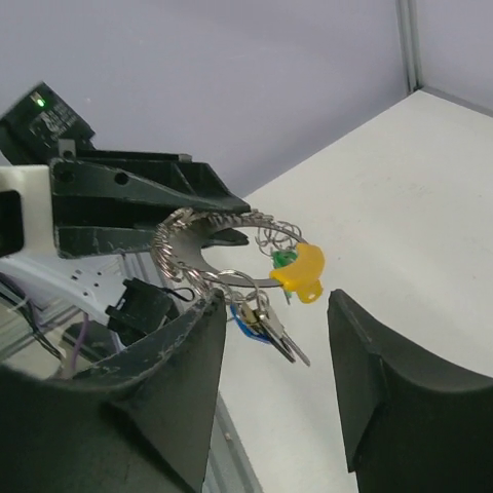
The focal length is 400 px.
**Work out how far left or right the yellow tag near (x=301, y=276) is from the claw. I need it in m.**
0.012 metres to the right

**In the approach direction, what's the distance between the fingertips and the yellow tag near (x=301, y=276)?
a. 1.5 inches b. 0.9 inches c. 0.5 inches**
a

